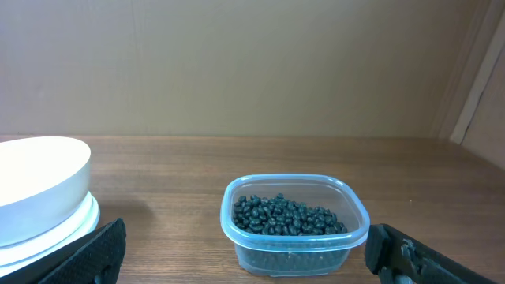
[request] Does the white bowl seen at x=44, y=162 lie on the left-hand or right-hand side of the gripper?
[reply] Going by the photo, left.
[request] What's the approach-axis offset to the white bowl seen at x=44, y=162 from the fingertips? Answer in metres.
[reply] 0.244 m.
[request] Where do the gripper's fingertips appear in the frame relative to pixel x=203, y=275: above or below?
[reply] In the frame, the gripper's fingertips are above pixel x=203, y=275.
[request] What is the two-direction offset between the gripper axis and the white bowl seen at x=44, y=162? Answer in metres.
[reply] It's 0.296 m to the left and 0.106 m down.
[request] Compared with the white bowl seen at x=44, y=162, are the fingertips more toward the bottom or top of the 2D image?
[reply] The fingertips are nearer the bottom of the 2D image than the white bowl seen at x=44, y=162.
